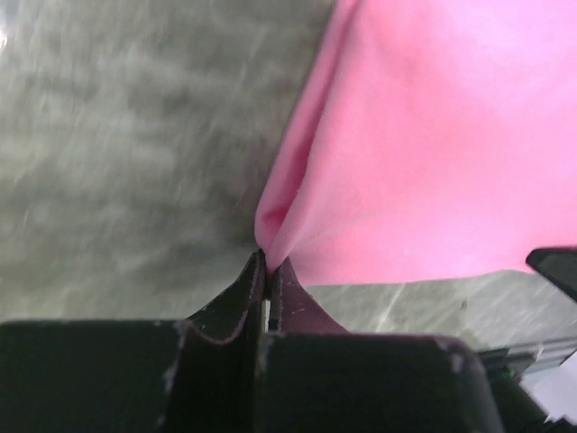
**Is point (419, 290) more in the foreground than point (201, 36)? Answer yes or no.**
No

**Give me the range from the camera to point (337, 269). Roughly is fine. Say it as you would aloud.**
Seventeen centimetres

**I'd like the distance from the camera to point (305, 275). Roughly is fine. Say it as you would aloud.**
Seventeen centimetres

